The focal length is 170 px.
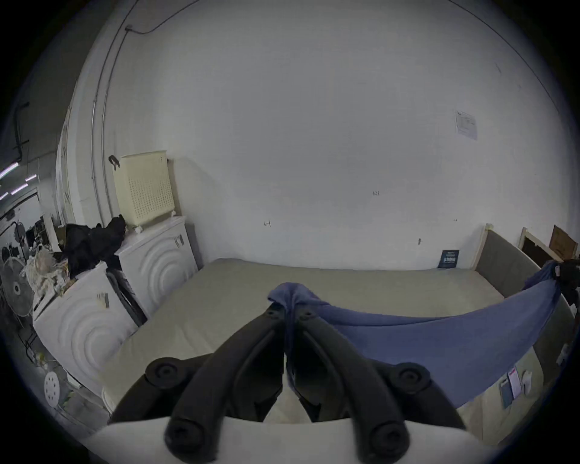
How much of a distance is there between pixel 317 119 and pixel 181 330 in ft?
4.004

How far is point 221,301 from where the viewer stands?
30.48 inches

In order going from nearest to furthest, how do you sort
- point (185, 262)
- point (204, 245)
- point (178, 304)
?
point (178, 304) < point (185, 262) < point (204, 245)

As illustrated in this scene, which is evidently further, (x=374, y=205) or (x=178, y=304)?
(x=374, y=205)

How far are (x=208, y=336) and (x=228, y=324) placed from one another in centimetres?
10.5

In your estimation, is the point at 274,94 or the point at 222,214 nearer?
the point at 274,94

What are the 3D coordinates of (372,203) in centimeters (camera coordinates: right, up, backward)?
(46.0, 16.4, -88.0)

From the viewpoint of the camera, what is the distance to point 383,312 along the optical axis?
65.0 cm

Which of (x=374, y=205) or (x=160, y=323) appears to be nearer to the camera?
(x=160, y=323)

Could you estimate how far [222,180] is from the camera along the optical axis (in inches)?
40.08

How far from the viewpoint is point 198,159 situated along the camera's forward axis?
99.4 centimetres

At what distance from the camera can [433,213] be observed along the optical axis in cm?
80.4

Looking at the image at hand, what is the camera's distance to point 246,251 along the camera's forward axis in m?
1.176

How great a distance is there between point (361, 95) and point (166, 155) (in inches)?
55.12

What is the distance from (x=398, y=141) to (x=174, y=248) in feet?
4.913

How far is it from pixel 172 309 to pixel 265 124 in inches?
43.88

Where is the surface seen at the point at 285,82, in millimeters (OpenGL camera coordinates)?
(-25, 835, -708)

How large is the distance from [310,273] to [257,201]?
1.761ft

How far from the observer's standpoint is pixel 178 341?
52.3 cm

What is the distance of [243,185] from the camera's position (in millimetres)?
1001

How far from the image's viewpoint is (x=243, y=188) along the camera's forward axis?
1.006 metres

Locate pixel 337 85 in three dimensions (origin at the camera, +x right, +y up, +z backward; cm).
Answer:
(25.0, 78.5, -66.8)

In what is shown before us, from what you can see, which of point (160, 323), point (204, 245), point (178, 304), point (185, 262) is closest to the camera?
point (160, 323)
